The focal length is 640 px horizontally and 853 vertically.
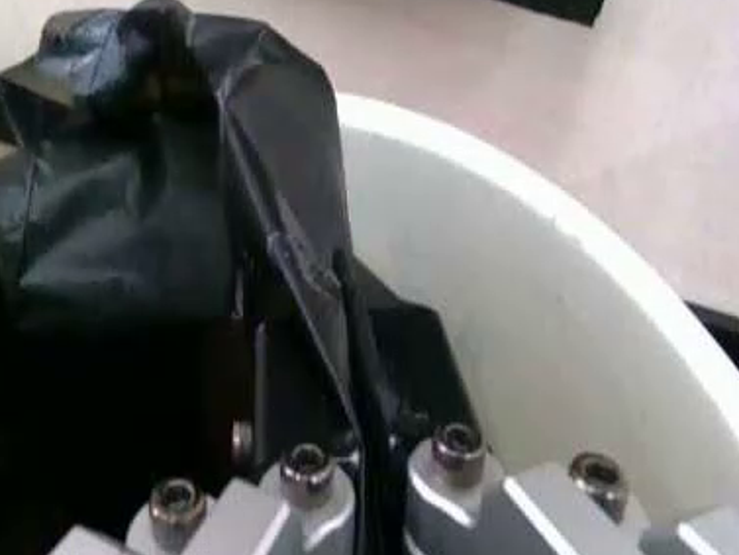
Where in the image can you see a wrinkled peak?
(161,108)

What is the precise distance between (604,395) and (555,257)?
0.034m

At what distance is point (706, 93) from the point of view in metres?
0.396

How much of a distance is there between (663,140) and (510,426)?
246mm

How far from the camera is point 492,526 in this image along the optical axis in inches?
3.39

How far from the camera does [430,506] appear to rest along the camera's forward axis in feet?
0.302

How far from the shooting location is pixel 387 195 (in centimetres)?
22.7

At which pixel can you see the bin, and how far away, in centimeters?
(569, 324), 20.8 centimeters

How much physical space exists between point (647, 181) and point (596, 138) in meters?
0.039

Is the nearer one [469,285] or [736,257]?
[469,285]

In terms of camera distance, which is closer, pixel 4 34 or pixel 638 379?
pixel 638 379

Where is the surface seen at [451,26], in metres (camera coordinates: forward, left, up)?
(0.410, -0.049, 0.117)

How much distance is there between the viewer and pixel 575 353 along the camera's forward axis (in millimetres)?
209

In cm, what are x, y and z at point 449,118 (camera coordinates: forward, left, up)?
(44.0, -5.1, 8.0)

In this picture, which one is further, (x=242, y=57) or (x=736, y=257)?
(x=736, y=257)

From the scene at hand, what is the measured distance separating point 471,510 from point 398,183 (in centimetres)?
14.1

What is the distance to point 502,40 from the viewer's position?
1.338ft

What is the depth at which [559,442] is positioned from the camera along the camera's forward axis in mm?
220

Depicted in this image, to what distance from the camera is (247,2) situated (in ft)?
1.404
